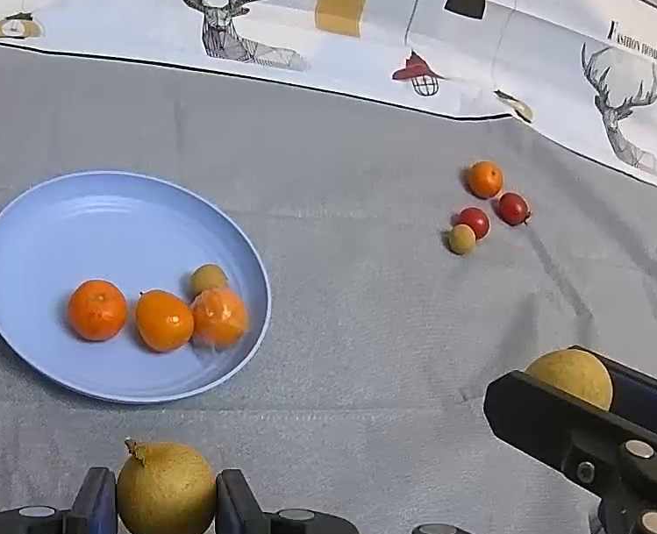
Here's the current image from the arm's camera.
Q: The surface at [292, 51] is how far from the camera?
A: Roughly 73.5cm
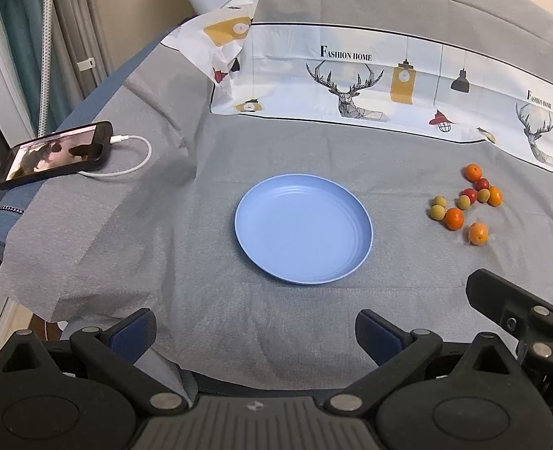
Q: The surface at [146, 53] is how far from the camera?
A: Roughly 45.3cm
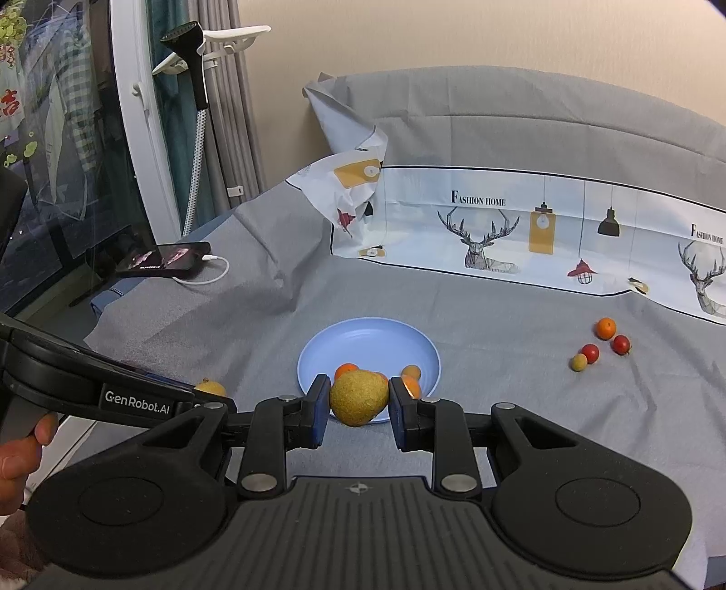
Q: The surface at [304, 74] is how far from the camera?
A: Roughly 88.4cm
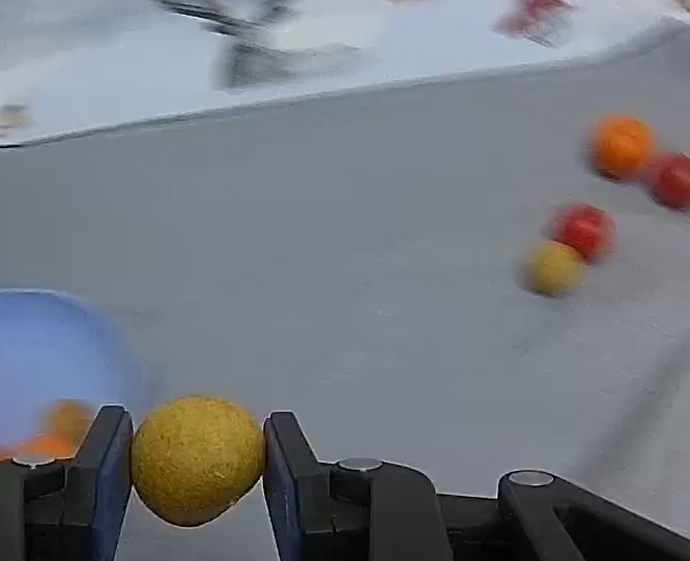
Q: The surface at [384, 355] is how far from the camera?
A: Roughly 39.4cm
